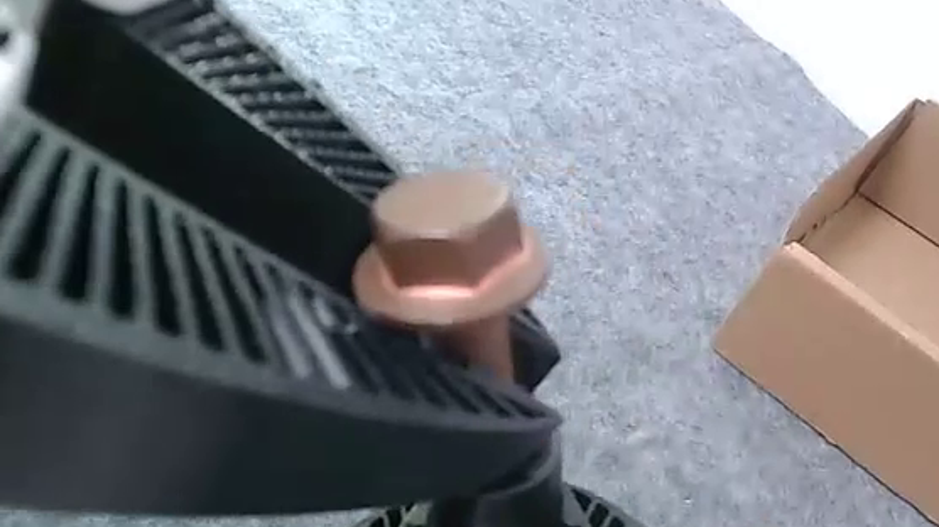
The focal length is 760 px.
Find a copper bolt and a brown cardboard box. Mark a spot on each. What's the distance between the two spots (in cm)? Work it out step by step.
Copper bolt: at (451, 260), depth ≈ 7.9 cm
Brown cardboard box: at (890, 252), depth ≈ 42.8 cm
Difference in the image plane ≈ 20.5 cm
Depth difference = 42.8 − 7.9 = 34.9 cm
Total distance = √(difference in the image plane² + depth difference²) = √(20.5² + 34.9²) = 40.5 cm
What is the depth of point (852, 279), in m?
0.41
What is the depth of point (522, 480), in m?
0.11
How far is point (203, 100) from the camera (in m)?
0.09
